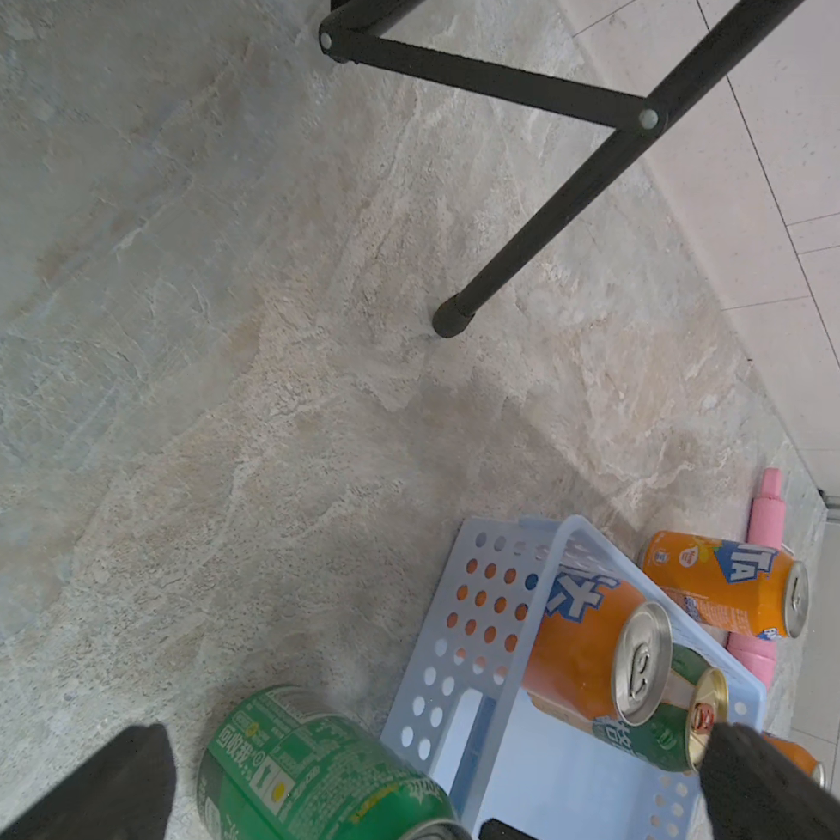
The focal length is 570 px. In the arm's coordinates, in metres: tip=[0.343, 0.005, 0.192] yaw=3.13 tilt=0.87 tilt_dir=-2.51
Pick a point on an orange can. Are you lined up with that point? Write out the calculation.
Orange can: at (599, 662)
Where the gripper would land if lowered straight down: (124, 560)
Error right in the image ~ 0.164 m
Error up in the image ~ -0.051 m
Image right, in the arm's axes = (cos(yaw), sin(yaw)) = (cos(3.13), sin(3.13)) = (-1.000, 0.012)
Image up, in the arm's axes = (-sin(yaw), cos(yaw)) = (-0.012, -1.000)
Move = error right * image right + error up * image up = 0.164 * (-1.000, 0.012) + (-0.051) * (-0.012, -1.000) = (-0.163, 0.053) m
Goal = tip + move = (0.343, 0.005) + (-0.163, 0.053) = (0.180, 0.058) m
Length of the move = sqrt((-0.163)**2 + 0.053**2) = 0.171 m
Lined up (within 0.02 m)? 0.171 >= 0.02, so no
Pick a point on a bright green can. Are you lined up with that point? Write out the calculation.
Bright green can: at (336, 830)
Where the gripper would land if lowered straight down: (124, 560)
Error right in the image ~ 0.037 m
Error up in the image ~ -0.071 m
Image right, in the arm's axes = (cos(yaw), sin(yaw)) = (cos(3.13), sin(3.13)) = (-1.000, 0.012)
Image up, in the arm's axes = (-sin(yaw), cos(yaw)) = (-0.012, -1.000)
Move = error right * image right + error up * image up = 0.037 * (-1.000, 0.012) + (-0.071) * (-0.012, -1.000) = (-0.036, 0.071) m
Goal = tip + move = (0.343, 0.005) + (-0.036, 0.071) = (0.307, 0.076) m
Length of the move = sqrt((-0.036)**2 + 0.071**2) = 0.080 m
Lined up (within 0.02 m)? 0.080 >= 0.02, so no
